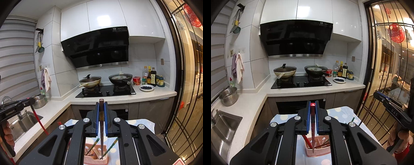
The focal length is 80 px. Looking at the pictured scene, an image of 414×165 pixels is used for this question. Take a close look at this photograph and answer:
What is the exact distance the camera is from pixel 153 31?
0.644 metres

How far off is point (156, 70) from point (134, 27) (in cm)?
83.5

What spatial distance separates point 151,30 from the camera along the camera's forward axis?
646 mm

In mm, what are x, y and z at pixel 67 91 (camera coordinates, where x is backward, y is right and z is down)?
(-1080, -505, 97)

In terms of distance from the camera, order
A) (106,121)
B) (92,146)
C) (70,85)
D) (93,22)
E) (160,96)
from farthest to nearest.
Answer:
(70,85) → (93,22) → (160,96) → (92,146) → (106,121)

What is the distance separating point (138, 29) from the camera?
68.3 cm

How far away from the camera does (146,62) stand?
1135 millimetres

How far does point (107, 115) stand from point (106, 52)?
1103 millimetres

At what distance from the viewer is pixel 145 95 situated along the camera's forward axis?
0.744 m

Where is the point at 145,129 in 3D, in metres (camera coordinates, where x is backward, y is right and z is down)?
(-0.060, 0.043, 0.044)

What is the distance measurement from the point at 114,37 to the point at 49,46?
2.673 ft

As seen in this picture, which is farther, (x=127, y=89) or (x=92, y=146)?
(x=127, y=89)

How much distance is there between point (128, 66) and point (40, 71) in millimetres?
1381

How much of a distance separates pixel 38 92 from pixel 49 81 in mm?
372

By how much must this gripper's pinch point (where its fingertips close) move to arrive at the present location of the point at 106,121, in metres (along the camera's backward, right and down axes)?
(0.050, 0.004, 0.003)

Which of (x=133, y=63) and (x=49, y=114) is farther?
(x=133, y=63)

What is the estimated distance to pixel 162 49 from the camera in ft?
2.595

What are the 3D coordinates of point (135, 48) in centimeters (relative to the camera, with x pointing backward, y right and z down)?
(-111.0, 54.7, -60.4)

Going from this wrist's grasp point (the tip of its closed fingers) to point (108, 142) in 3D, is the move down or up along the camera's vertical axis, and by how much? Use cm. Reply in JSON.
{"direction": "down", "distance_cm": 30.1}

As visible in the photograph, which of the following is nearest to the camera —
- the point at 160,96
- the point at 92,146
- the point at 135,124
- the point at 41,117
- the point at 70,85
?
the point at 92,146

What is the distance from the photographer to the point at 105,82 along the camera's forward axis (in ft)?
4.455

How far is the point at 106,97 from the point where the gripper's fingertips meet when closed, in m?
0.744

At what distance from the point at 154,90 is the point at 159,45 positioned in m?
0.699

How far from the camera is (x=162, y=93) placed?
0.698 metres

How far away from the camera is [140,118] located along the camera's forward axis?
2.622 ft

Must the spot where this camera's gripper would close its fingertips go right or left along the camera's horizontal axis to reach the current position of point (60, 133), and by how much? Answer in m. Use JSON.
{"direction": "left", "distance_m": 0.040}
